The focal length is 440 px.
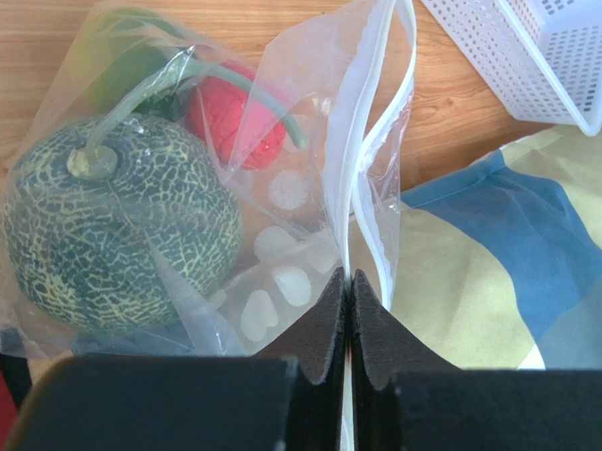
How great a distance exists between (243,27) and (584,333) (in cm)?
39.0

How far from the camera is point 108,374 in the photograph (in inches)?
1.37

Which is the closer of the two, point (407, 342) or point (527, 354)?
point (407, 342)

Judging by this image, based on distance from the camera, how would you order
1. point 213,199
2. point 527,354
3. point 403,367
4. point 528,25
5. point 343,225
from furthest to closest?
point 528,25
point 527,354
point 213,199
point 343,225
point 403,367

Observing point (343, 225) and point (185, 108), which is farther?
point (185, 108)

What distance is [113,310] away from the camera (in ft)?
0.66

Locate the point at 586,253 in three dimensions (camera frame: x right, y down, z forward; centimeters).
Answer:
(26.8, 2.6, 37.7)

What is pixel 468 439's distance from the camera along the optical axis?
0.03m

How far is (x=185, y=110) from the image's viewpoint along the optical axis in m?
0.23

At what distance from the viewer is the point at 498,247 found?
1.062ft

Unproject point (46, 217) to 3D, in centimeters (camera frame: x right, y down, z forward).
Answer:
(-10.6, -0.4, 19.5)

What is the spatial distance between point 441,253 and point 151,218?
20.9 centimetres

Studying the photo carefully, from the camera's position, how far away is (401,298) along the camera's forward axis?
0.29m

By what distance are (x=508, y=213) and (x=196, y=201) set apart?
274 mm

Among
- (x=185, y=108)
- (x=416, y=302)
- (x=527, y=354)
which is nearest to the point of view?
(x=185, y=108)

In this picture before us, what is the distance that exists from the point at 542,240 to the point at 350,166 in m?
0.28

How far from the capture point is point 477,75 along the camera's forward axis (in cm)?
54.0

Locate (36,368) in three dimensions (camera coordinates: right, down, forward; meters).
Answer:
(-0.158, 0.086, 0.280)

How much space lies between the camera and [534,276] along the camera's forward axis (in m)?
0.33

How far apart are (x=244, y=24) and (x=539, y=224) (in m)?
0.31

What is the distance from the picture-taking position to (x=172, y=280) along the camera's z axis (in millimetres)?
204

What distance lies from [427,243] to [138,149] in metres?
0.21

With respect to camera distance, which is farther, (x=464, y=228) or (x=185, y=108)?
(x=464, y=228)
